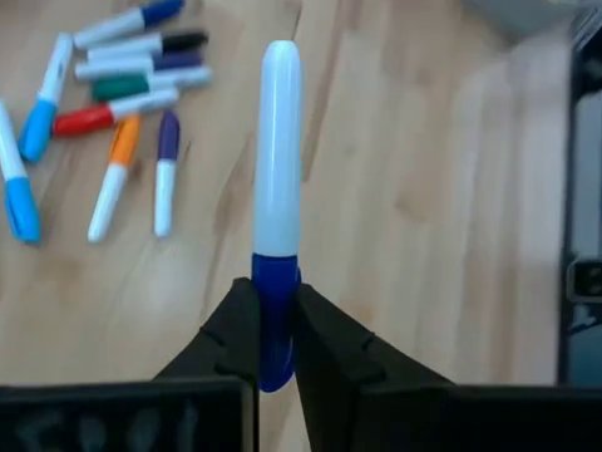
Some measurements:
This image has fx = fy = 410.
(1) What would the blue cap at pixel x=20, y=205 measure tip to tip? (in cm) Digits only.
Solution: 3.9
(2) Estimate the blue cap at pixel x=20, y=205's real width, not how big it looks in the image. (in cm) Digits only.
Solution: 1.8
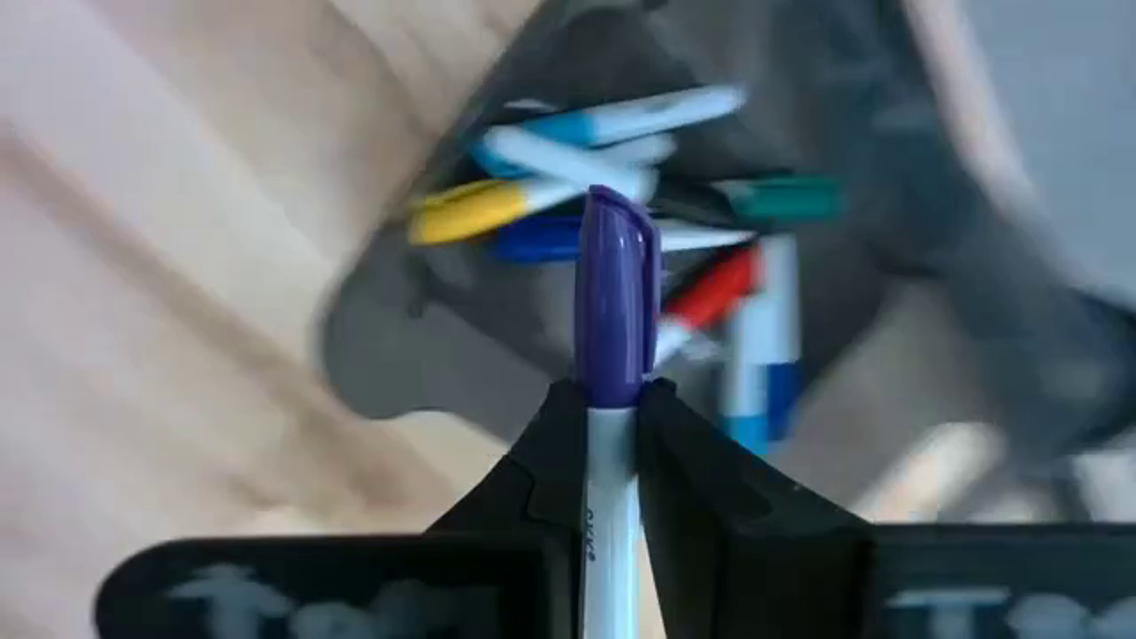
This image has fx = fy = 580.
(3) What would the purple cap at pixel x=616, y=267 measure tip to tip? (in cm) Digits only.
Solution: 3.6
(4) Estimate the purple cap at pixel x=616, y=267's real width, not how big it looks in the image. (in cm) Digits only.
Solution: 1.4
